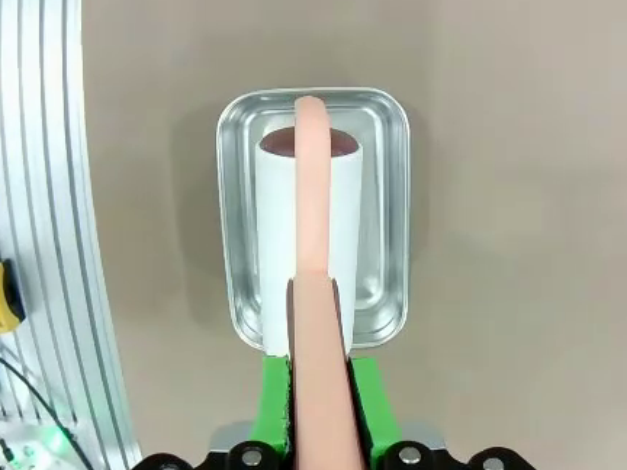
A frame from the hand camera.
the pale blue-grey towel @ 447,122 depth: Not in frame
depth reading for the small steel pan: 14.3in
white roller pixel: 276,225
